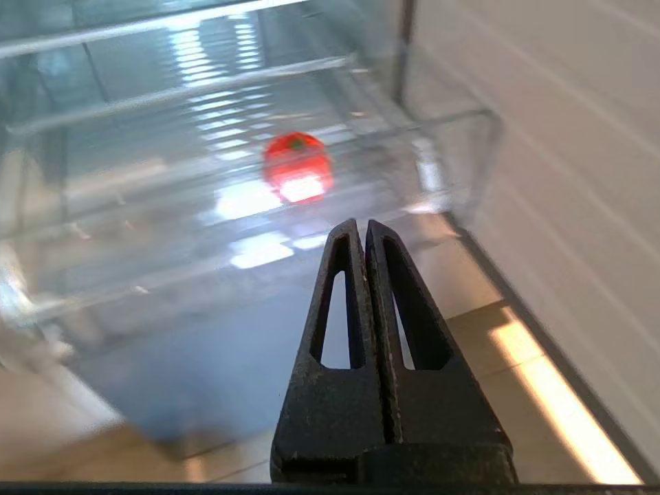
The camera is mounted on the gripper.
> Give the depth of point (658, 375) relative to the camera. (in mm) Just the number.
294
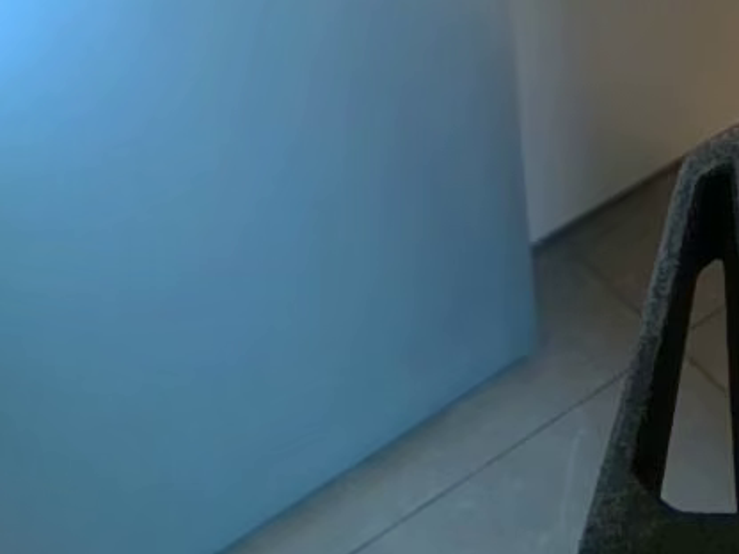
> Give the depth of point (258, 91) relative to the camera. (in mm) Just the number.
896
